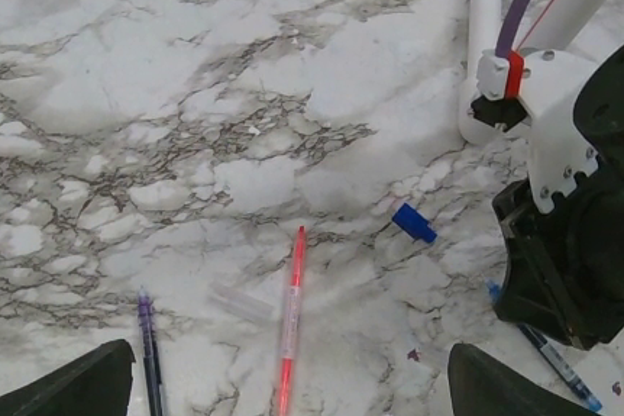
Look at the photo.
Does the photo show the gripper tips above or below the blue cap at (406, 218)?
below
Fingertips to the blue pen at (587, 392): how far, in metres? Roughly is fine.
0.32 m
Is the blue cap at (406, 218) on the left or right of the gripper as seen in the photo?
right
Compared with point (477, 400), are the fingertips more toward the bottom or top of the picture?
top
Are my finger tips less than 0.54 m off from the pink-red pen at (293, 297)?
yes
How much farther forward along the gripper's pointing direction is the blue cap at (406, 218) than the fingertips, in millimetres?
212 mm
